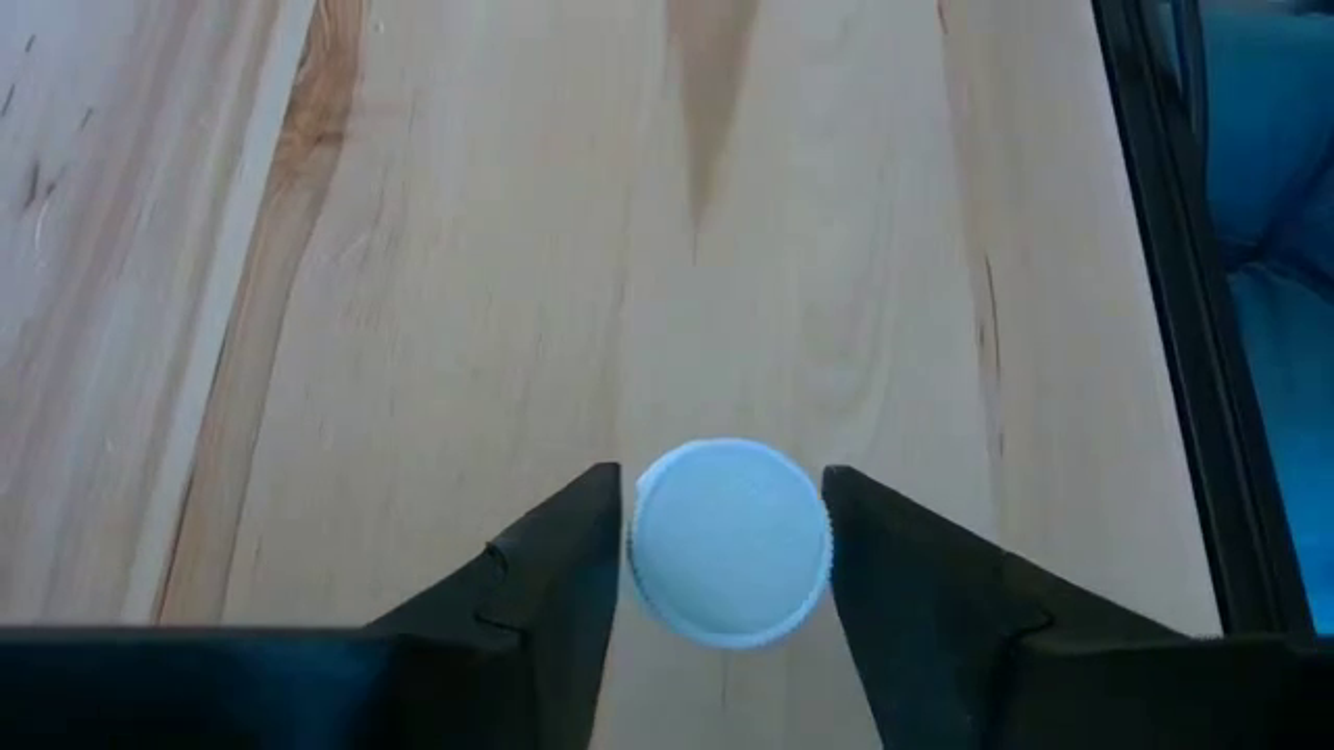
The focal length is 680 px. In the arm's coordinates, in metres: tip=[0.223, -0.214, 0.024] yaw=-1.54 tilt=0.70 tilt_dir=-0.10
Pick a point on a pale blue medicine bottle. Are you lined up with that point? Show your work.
Pale blue medicine bottle: at (730, 544)
Spot straight below the gripper: (733, 498)
Offset right in the picture ≈ -0.004 m
Offset up in the picture ≈ -0.010 m
Picture right, in the arm's axes = (cos(yaw), sin(yaw)) = (cos(-1.54), sin(-1.54)) = (0.031, -1.000)
Picture up, in the arm's axes = (-sin(yaw), cos(yaw)) = (1.000, 0.031)
Move = offset right · picture right + offset up · picture up = -0.004 · (0.031, -1.000) + (-0.010) · (1.000, 0.031) = (-0.010, 0.004) m
Goal = tip + move = (0.223, -0.214) + (-0.010, 0.004) = (0.213, -0.210) m
Length of the move = √((-0.010)² + 0.004²) = 0.011 m
Lined up (within 0.02 m)? 0.011 < 0.02, so yes
